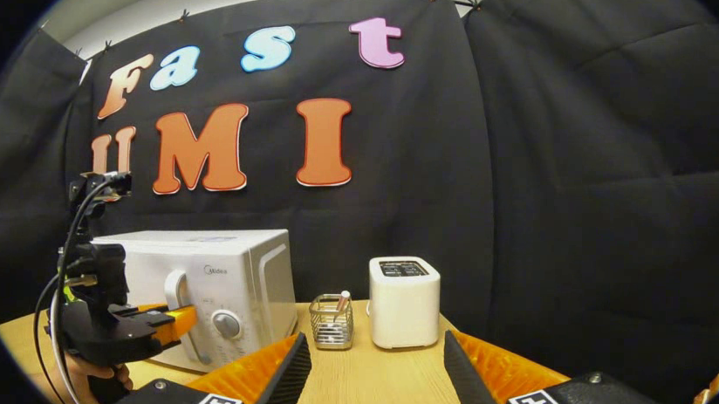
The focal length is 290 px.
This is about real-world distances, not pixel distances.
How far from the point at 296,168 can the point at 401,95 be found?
15.81 inches

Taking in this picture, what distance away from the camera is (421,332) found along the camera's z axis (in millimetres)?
397

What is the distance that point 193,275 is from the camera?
29.1 centimetres

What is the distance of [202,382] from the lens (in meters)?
0.078

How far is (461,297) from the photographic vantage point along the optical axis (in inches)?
29.64

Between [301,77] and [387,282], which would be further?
[301,77]

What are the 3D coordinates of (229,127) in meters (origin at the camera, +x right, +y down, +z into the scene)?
(-0.390, -0.253, 0.738)

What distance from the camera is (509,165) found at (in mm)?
723

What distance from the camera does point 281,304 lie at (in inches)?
17.74

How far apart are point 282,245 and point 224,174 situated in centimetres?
39.0

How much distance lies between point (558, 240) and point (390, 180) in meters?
0.484

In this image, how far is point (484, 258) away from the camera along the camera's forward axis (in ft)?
2.515

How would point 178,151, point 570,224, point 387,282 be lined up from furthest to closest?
point 178,151
point 570,224
point 387,282

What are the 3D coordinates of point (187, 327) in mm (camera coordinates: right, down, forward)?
(-205, 163, 248)

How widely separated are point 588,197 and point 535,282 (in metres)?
0.278

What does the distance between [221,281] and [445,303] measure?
668 mm

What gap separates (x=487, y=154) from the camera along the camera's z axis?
0.791m

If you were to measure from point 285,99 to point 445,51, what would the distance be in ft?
1.921

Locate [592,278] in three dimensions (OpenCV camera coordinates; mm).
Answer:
(509, 185, 424)

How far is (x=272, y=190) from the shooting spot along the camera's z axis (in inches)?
29.34

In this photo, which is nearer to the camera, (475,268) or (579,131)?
(579,131)

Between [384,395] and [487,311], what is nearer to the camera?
[384,395]

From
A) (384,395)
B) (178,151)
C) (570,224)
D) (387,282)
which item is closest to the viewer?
(384,395)
